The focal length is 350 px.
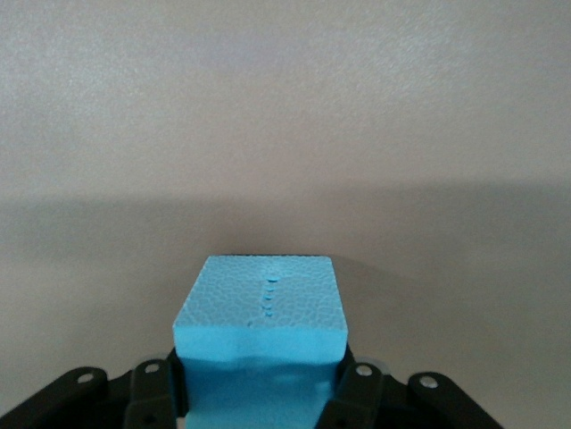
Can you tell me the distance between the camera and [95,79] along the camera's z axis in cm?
15.4

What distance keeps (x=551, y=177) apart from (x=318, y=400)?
153 millimetres

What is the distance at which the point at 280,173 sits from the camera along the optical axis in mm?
165

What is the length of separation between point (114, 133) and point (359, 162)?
0.115 meters

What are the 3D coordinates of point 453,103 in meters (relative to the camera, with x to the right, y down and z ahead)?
(0.077, -0.053, 0.159)

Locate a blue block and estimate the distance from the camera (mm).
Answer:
(259, 308), 120 mm

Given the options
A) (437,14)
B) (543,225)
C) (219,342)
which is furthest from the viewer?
(543,225)

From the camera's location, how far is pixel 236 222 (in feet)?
0.556

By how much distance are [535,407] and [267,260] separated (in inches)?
7.08

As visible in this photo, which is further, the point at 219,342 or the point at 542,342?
the point at 542,342

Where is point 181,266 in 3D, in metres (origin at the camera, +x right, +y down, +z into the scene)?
(-0.054, 0.024, 0.174)

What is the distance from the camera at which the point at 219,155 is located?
16.2 centimetres

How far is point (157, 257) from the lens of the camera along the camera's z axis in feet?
0.567

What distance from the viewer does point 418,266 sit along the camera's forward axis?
0.177 metres

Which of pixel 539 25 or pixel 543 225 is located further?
pixel 543 225

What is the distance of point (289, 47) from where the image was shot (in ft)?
0.501

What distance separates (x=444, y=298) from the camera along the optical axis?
0.181 meters

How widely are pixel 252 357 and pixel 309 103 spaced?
110mm
